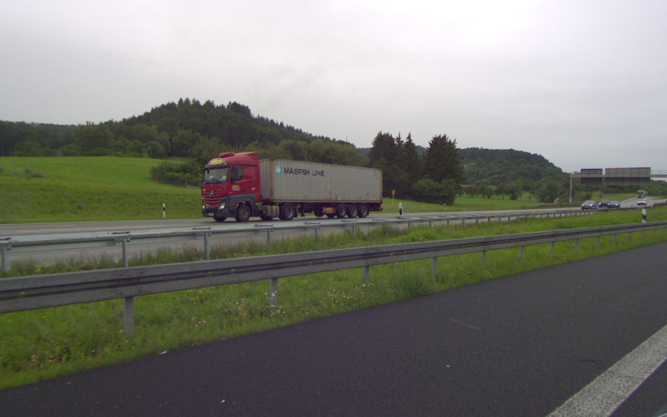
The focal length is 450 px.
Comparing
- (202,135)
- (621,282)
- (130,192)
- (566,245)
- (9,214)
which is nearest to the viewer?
(621,282)

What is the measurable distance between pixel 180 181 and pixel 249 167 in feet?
92.2

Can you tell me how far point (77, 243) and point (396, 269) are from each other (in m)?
5.97

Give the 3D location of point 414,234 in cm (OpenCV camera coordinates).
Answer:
(261, 80, 1505)

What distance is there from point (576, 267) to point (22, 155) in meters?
73.9

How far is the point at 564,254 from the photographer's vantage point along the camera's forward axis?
13.4m

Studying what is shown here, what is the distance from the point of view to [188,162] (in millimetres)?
57385

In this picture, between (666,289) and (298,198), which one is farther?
(298,198)

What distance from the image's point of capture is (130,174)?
5315 cm

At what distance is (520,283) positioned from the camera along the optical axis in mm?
8711

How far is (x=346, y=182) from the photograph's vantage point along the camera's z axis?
3272cm

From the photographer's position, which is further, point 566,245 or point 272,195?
point 272,195

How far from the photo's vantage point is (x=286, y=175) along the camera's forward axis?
27959 mm

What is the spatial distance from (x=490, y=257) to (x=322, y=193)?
775 inches

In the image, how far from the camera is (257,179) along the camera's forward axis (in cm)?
2607

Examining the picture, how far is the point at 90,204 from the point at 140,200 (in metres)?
3.85

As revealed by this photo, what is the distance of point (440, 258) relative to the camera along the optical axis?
35.0ft

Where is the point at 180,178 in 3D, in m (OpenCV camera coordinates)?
(-17.69, -3.34, 50.83)

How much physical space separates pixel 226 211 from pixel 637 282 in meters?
19.8

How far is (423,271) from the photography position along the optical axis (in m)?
8.57

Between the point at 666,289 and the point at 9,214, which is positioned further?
the point at 9,214

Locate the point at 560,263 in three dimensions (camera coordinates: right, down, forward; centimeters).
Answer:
(579, 135, 1223)

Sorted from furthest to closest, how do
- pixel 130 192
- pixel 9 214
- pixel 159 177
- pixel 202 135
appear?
1. pixel 202 135
2. pixel 159 177
3. pixel 130 192
4. pixel 9 214
